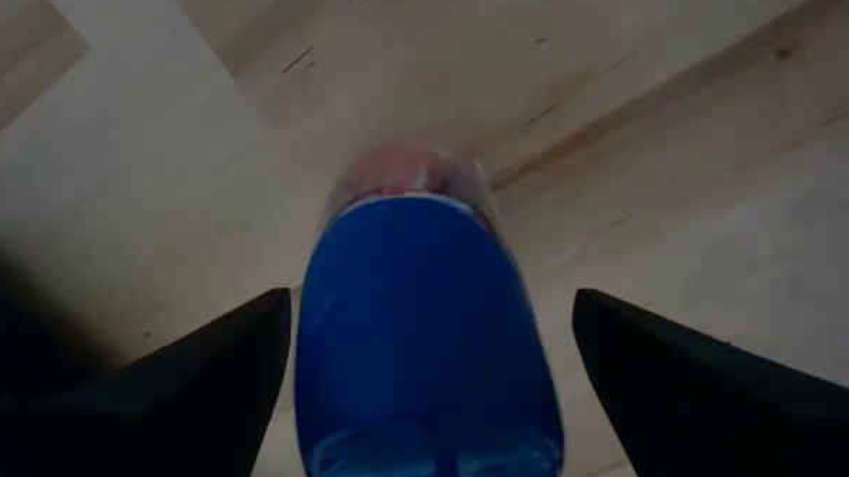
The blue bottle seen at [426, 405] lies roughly 41 mm from the fingertips.
